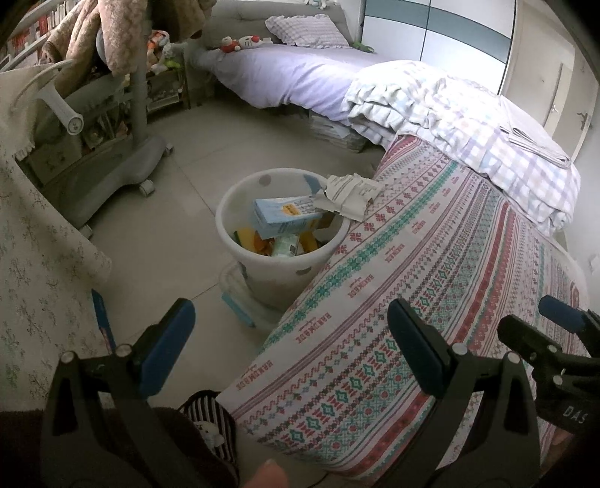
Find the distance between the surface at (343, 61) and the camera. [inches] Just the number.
27.6
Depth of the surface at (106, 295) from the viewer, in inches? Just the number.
20.2
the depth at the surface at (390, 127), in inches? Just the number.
20.3
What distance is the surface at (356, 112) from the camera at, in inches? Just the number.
21.0
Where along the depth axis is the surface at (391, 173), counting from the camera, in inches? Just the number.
14.8
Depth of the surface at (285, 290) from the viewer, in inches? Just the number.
12.9
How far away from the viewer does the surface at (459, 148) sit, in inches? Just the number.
15.2
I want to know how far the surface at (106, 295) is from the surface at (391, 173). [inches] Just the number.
31.6
